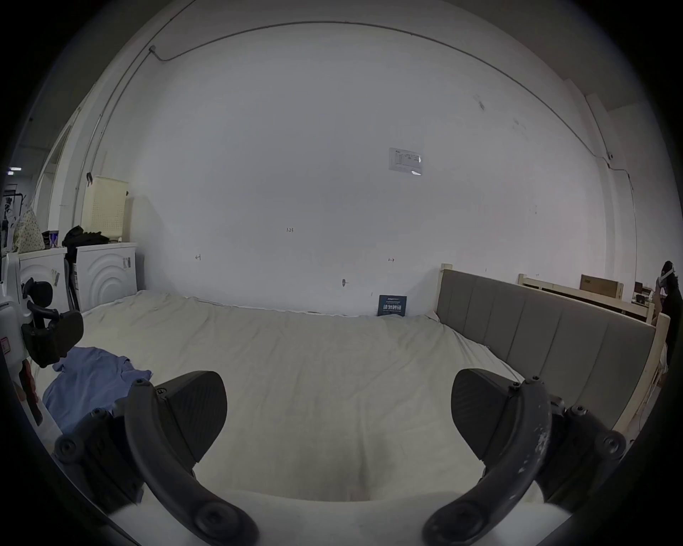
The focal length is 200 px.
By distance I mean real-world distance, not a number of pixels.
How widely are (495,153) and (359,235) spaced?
1.342 metres

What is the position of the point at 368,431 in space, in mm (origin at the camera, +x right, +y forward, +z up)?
(57, 340, -334)

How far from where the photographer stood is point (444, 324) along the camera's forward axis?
0.948 m

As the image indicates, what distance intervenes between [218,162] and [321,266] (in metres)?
0.974

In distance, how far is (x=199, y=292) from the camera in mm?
1132

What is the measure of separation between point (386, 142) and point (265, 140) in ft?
2.495

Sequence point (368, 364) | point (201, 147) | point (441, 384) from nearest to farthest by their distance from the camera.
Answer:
1. point (441, 384)
2. point (368, 364)
3. point (201, 147)

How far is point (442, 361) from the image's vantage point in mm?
603

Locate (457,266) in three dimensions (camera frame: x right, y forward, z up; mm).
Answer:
(767, 1195, 47)

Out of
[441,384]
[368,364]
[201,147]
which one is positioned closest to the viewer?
[441,384]

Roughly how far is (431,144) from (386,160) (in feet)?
1.212

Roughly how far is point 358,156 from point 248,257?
2.928 feet

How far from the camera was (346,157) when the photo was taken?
108.1 centimetres

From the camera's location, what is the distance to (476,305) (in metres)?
0.739

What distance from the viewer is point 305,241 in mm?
1131

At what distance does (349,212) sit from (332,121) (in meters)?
0.629

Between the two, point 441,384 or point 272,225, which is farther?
point 272,225

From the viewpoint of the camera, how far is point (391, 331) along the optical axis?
2.890 ft

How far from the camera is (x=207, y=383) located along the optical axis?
0.067 metres

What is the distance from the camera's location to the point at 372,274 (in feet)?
3.859

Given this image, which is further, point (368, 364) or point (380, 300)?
point (380, 300)

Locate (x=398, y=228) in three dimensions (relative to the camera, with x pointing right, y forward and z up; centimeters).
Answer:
(33.6, 115.0, 27.0)

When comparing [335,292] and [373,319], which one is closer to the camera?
[373,319]
